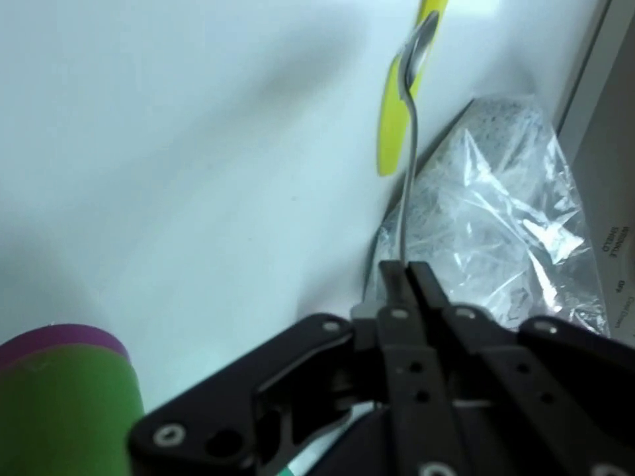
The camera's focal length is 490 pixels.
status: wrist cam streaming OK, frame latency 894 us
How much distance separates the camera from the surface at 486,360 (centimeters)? 10.0 cm.
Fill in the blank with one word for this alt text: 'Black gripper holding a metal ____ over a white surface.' Spoon
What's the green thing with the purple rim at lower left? It's a rounded green object with a purple band on top, possibly a cup or container, but I can't tell for sure.
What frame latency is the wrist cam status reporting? The wrist cam status reports a frame latency of 894 us.
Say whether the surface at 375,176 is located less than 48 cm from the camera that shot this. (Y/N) Y.
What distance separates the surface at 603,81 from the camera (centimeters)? 36.6 cm.
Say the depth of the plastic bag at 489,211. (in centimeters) 32.6 cm.
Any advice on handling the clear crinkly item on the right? Pinch a fold of the plastic gently, since it's thin and could slip or tear.
